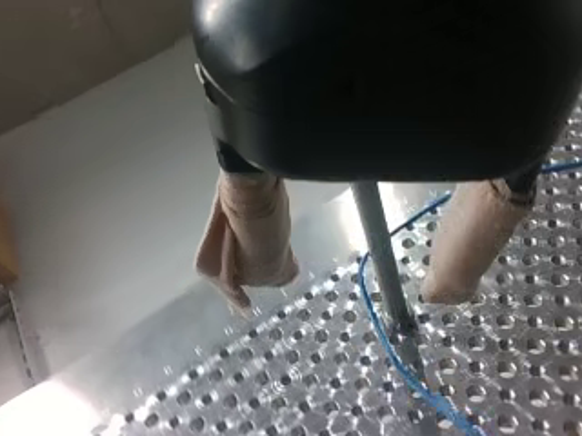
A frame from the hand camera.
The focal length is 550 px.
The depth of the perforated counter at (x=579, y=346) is 26.2 centimeters.
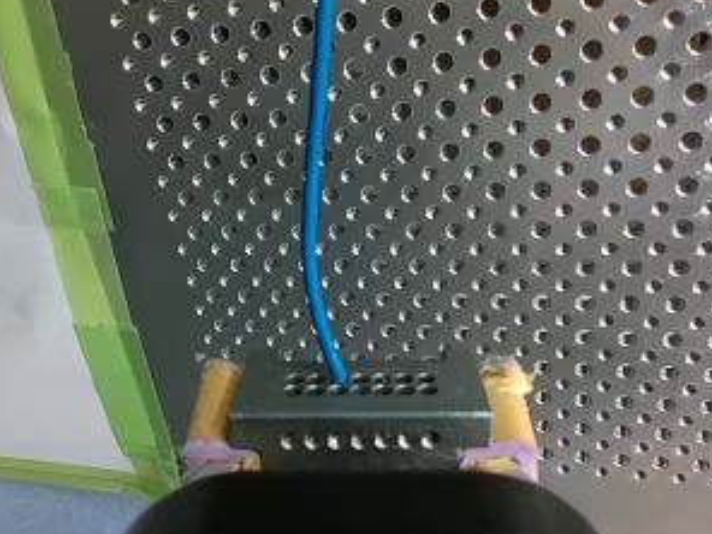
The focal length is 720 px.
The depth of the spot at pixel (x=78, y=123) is 36.9 centimeters.
